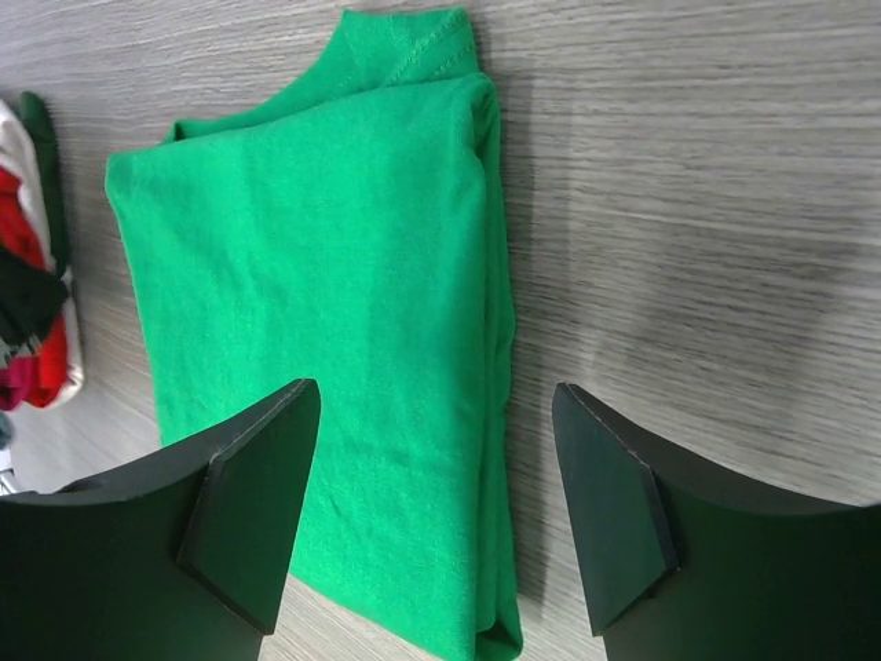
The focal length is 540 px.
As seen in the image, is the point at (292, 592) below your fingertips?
yes
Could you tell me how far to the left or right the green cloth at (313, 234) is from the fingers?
0.04 metres left
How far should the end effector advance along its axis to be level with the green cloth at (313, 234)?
~0.07 metres
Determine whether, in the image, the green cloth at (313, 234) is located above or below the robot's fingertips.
above
